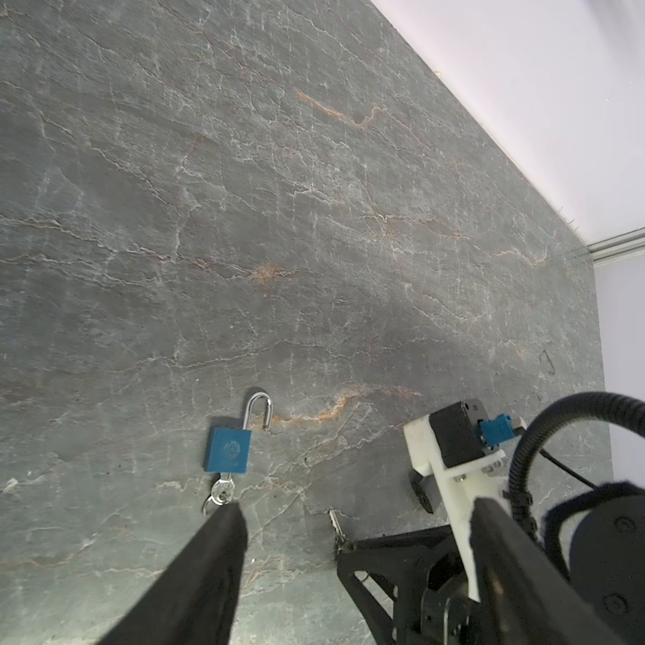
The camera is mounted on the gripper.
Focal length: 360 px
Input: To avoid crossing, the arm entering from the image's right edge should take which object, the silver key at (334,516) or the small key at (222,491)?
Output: the silver key
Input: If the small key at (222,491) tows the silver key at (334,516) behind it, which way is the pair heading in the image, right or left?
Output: left
